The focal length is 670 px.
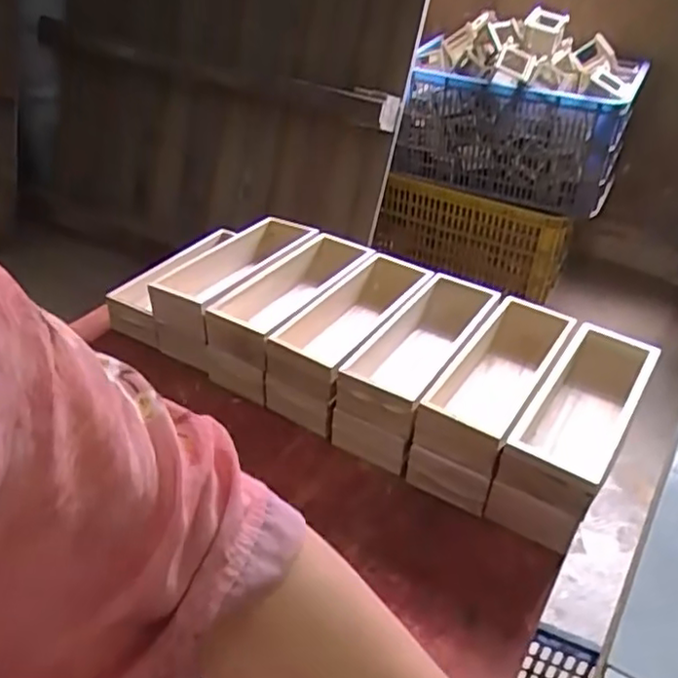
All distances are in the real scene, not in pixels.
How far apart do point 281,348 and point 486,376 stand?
28.4 cm

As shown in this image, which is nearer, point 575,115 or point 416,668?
point 416,668

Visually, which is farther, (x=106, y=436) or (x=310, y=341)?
(x=310, y=341)

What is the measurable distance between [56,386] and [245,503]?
0.358 ft

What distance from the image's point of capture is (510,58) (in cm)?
169.8

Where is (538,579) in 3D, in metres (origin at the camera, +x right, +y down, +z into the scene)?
(0.218, 0.263, 0.731)

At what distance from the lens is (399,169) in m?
2.00

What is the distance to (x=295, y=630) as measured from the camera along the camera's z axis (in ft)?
0.93

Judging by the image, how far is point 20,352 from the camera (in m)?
0.20

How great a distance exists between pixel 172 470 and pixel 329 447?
2.110 feet

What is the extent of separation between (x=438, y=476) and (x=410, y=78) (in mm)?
1258

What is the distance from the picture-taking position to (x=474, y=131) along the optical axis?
5.974 ft

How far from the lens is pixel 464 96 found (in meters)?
1.77

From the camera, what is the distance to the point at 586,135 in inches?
65.12

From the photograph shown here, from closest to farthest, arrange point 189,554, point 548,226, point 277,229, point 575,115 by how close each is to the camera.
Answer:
point 189,554
point 277,229
point 575,115
point 548,226

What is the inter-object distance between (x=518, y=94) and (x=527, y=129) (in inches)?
3.52

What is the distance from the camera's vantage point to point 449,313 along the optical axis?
40.98 inches

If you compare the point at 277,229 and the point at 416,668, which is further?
the point at 277,229

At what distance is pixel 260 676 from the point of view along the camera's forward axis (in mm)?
284

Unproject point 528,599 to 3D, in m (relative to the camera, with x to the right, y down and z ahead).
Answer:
(0.202, 0.278, 0.711)

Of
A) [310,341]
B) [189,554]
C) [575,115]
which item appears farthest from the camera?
[575,115]

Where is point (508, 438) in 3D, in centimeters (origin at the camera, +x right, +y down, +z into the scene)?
(18.6, 10.9, 72.9)

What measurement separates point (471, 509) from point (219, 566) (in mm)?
581
